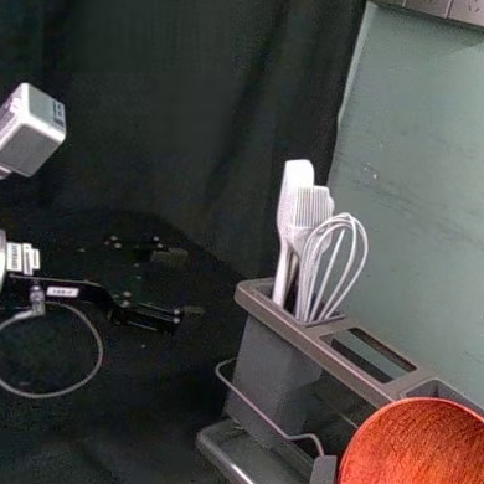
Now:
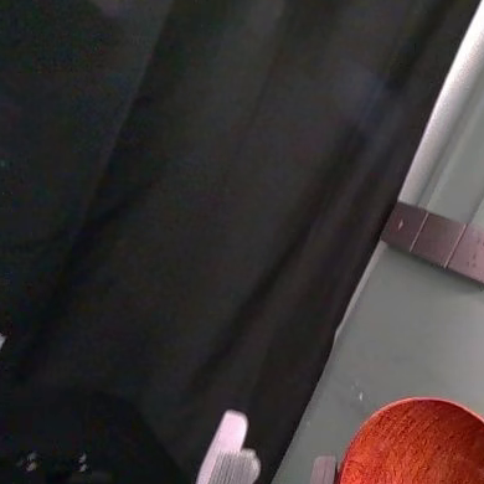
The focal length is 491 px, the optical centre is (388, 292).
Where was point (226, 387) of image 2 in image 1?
[242, 184]
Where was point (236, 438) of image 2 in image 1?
[307, 177]
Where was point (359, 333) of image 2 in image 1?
[361, 112]
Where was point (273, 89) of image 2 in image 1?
out of view
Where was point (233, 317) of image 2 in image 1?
[232, 112]
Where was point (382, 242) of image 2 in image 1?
[371, 3]
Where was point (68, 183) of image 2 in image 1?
out of view
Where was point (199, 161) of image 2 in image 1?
out of view
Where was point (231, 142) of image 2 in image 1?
out of view
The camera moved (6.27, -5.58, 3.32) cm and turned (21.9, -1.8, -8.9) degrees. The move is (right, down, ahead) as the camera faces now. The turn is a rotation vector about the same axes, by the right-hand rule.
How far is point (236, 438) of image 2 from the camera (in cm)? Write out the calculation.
Same point in image 1: (307, 177)
Lens distortion: small
Without the rotation = (307, 177) rotated by (-21.9, 1.8, 8.9) degrees = (328, 357)
Disparity in x = 328 - 236 = 92 px
Pixels from centre = 328 - 388 = -60 px
Depth = (focal length × move right - pixels from centre × move ahead) / disparity = (491 × 6.27 - (-60) × 3.32) / 92 = (3078.57 - (-199.2)) / 92 = 3277.77 / 92 = 35.6 cm
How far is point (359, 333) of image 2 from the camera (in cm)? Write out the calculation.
Same point in image 1: (361, 112)
Lens distortion: small
Without the rotation = (361, 112) rotated by (-21.9, 1.8, 8.9) degrees = (390, 306)
Disparity in x = 390 - 359 = 31 px
Pixels from centre = 390 - 388 = 2 px
Depth = (focal length × move right - pixels from centre × move ahead) / disparity = (491 × 6.27 - 2 × 3.32) / 31 = (3078.57 - 6.64) / 31 = 3071.93 / 31 = 99.1 cm
